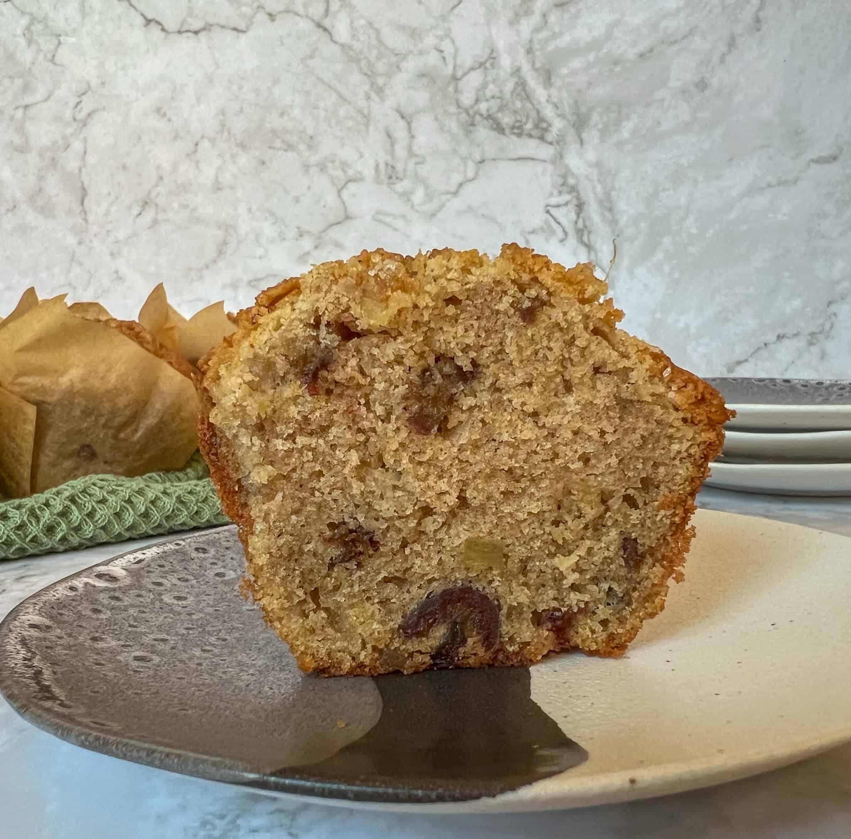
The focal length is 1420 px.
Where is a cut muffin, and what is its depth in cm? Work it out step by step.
Location: (454, 461)
Opposite edges: (199, 432), (697, 487)
Apparent size = sqrt((697 - 199)^2 + (487 - 432)^2) = 501 px
Real size ≈ 7.4 cm
Depth = focal length * real size / apparent size = 1420 * 7.4 / 501 = 21.0 cm
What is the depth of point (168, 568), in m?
0.24
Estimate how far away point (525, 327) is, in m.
0.20
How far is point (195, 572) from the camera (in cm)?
23.8
